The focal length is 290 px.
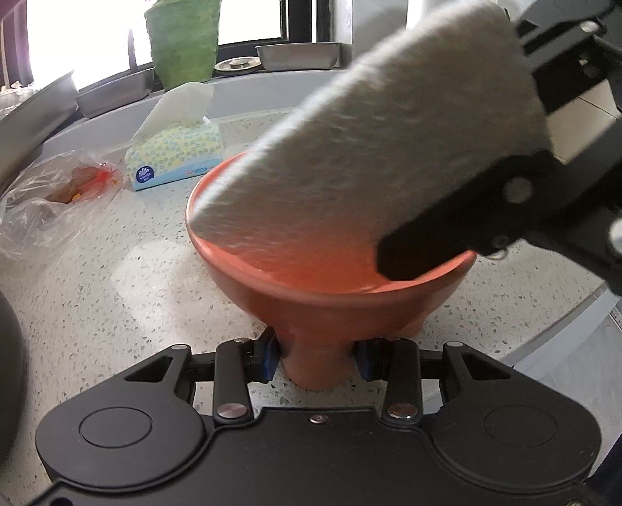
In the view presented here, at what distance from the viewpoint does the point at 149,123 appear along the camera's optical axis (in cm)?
30.6

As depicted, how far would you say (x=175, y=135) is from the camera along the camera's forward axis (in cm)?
31.4

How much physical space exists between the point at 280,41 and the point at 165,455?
62.3 centimetres

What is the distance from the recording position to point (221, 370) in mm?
79

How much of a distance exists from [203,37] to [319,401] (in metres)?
0.469

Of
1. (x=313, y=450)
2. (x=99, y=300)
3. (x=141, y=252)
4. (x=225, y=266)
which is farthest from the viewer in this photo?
(x=141, y=252)

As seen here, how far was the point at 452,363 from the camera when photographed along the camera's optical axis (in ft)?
0.254

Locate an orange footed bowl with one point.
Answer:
(331, 288)

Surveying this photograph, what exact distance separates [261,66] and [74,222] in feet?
1.211

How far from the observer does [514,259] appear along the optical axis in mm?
209

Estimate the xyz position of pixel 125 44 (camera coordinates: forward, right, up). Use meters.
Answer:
(0.371, -0.398, 0.440)

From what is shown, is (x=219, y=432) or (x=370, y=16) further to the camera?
(x=370, y=16)

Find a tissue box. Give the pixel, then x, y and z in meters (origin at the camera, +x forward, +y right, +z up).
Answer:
(175, 156), at (0.306, -0.174, 0.123)

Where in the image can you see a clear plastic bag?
(51, 202)

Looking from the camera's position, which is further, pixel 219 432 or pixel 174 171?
pixel 174 171

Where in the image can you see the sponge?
(381, 156)

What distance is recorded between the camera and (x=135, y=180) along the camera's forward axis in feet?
0.977

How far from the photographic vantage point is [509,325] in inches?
6.34

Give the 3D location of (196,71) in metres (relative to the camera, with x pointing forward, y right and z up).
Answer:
(0.361, -0.193, 0.295)

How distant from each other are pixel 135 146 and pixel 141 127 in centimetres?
2.9

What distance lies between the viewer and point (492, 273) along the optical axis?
198 mm
